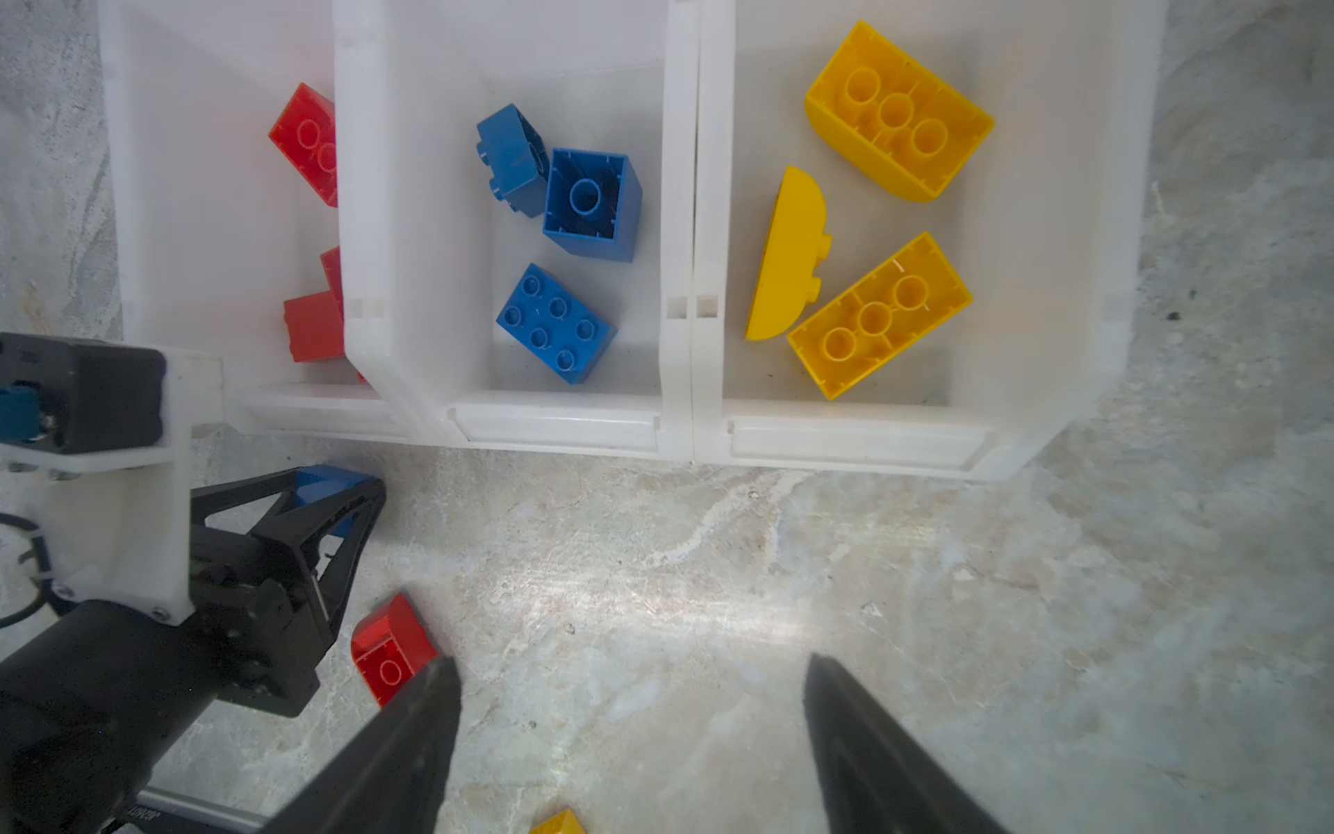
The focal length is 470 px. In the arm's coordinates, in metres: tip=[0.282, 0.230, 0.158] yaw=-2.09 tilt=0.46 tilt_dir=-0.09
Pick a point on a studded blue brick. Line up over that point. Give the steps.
Studded blue brick: pixel (544, 317)
Going straight down, the gripper lands at: (703, 510)
Offset right in the image ~ -0.074 m
Offset up in the image ~ 0.088 m
Image right, in the arm's axes = (cos(yaw), sin(yaw)) = (cos(-2.09), sin(-2.09)) = (-0.496, -0.868)
Image up, in the arm's axes = (-sin(yaw), cos(yaw)) = (0.868, -0.496)
Move = offset right * image right + offset up * image up = -0.074 * (-0.496, -0.868) + 0.088 * (0.868, -0.496) = (0.113, 0.021) m
New position = tip + move = (0.282, 0.230) + (0.113, 0.021) = (0.395, 0.251) m
Distance to move = sqrt(0.113**2 + 0.021**2) = 0.115 m
Lined up already (within 0.02 m)? 0.115 >= 0.02, so no
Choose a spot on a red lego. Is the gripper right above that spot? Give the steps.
Red lego: pixel (303, 128)
Going straight down, the gripper lands at: (703, 510)
Offset right in the image ~ -0.202 m
Offset up in the image ~ 0.177 m
Image right, in the arm's axes = (cos(yaw), sin(yaw)) = (cos(-2.09), sin(-2.09)) = (-0.496, -0.868)
Image up, in the arm's axes = (-sin(yaw), cos(yaw)) = (0.868, -0.496)
Move = offset right * image right + offset up * image up = -0.202 * (-0.496, -0.868) + 0.177 * (0.868, -0.496) = (0.254, 0.088) m
New position = tip + move = (0.282, 0.230) + (0.254, 0.088) = (0.536, 0.318) m
Distance to move = sqrt(0.254**2 + 0.088**2) = 0.269 m
Lined up (within 0.02 m)? 0.269 >= 0.02, so no
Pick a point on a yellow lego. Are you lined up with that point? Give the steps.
Yellow lego: pixel (886, 114)
Going straight down, the gripper lands at: (703, 510)
Offset right in the image ~ 0.074 m
Offset up in the image ~ 0.161 m
Image right, in the arm's axes = (cos(yaw), sin(yaw)) = (cos(-2.09), sin(-2.09)) = (-0.496, -0.868)
Image up, in the arm's axes = (-sin(yaw), cos(yaw)) = (0.868, -0.496)
Move = offset right * image right + offset up * image up = 0.074 * (-0.496, -0.868) + 0.161 * (0.868, -0.496) = (0.103, -0.144) m
New position = tip + move = (0.282, 0.230) + (0.103, -0.144) = (0.385, 0.086) m
Distance to move = sqrt(0.103**2 + (-0.144)**2) = 0.177 m
Lined up (within 0.02 m)? 0.177 >= 0.02, so no
